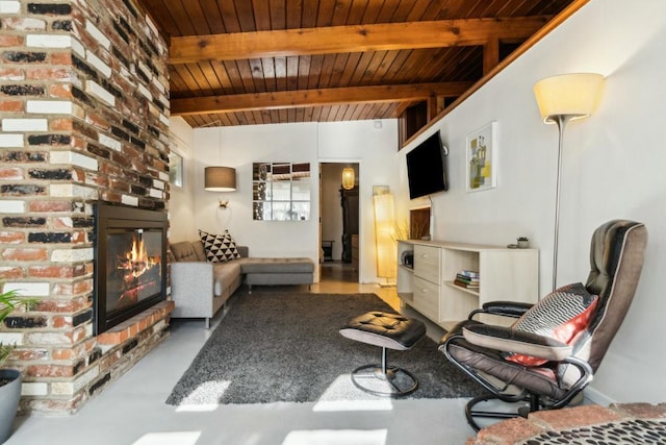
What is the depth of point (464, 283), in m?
2.641
